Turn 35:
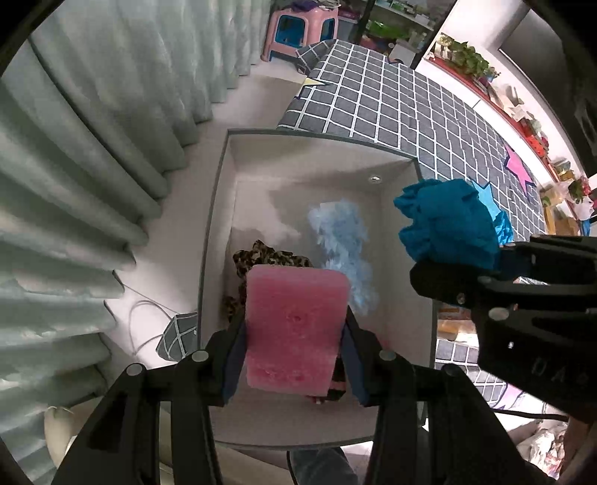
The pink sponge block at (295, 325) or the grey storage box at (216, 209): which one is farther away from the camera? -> the grey storage box
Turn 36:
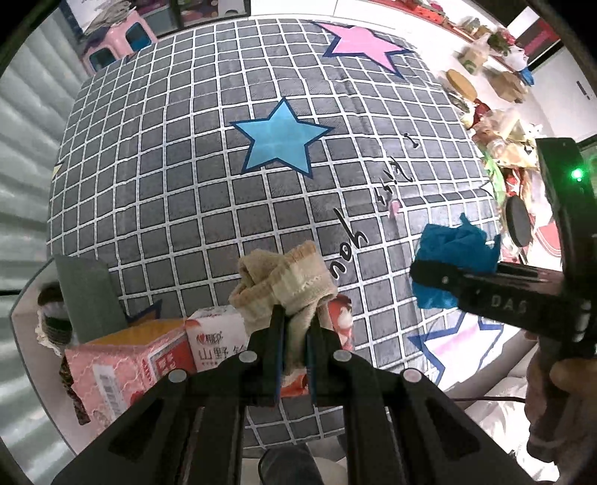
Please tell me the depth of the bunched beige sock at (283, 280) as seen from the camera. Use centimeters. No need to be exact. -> 11 cm
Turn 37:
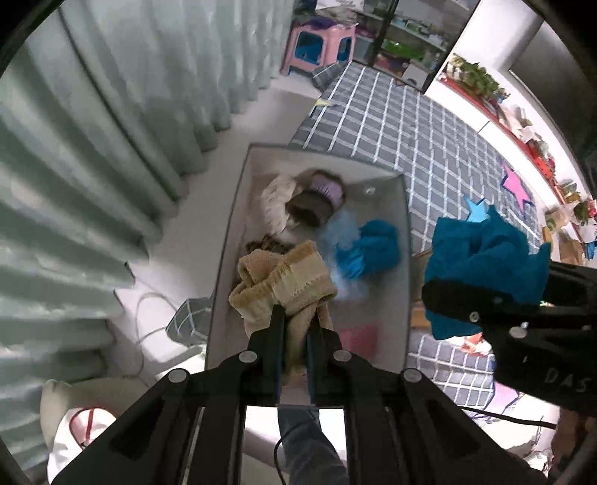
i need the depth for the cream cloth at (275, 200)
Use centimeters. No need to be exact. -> 28 cm
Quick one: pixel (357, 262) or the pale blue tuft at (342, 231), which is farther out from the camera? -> the pale blue tuft at (342, 231)
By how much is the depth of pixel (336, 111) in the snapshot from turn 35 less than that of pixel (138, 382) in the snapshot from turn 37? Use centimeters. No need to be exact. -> 34 cm
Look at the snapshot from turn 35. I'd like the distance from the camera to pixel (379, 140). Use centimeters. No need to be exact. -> 33 cm
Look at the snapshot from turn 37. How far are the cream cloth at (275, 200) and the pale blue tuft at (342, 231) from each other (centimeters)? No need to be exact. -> 10 cm
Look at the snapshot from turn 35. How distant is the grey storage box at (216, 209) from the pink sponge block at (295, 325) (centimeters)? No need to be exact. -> 13 cm
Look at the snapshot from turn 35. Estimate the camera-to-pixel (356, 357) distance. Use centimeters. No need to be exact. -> 8 cm
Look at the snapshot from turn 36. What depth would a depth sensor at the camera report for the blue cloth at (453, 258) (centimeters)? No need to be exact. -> 14 cm
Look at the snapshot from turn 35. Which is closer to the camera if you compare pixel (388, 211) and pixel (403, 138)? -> pixel (388, 211)
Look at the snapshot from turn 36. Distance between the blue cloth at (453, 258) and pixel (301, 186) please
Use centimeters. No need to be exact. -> 19 cm
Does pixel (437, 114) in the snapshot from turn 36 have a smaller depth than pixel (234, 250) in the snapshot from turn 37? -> no
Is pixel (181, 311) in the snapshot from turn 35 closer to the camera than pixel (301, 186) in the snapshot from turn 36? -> no
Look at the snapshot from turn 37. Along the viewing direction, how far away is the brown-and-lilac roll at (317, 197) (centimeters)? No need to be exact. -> 28 cm
